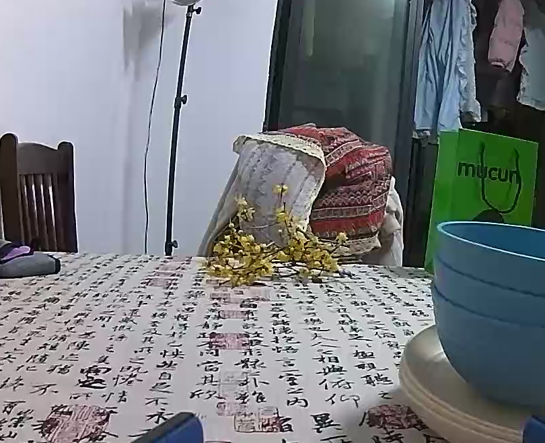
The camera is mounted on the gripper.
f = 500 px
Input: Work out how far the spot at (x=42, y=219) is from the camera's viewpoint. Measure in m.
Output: Approx. 1.215 metres
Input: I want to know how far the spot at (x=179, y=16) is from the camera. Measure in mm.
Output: Approx. 2050 millimetres
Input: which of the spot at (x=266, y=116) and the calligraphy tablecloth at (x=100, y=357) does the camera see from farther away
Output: The spot at (x=266, y=116)
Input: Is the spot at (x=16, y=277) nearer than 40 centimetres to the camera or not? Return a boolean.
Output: False
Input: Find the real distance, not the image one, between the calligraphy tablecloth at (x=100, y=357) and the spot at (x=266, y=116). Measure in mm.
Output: Approx. 1958 millimetres
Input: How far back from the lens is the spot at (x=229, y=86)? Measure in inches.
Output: Approx. 85.8 inches
